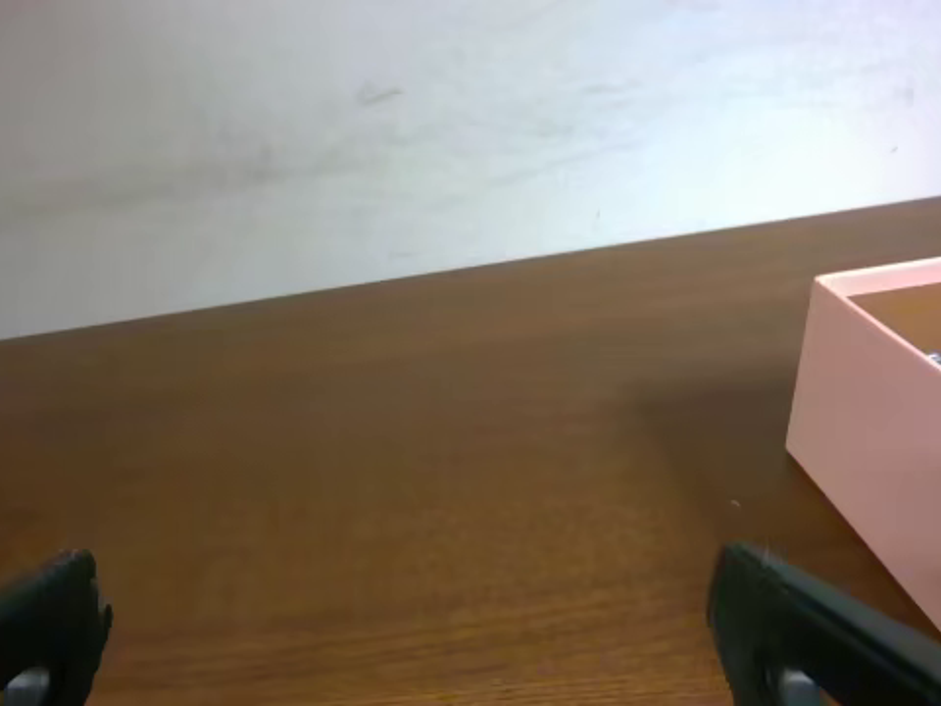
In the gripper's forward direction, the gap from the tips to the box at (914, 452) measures five inches.
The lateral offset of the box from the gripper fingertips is seven inches right.
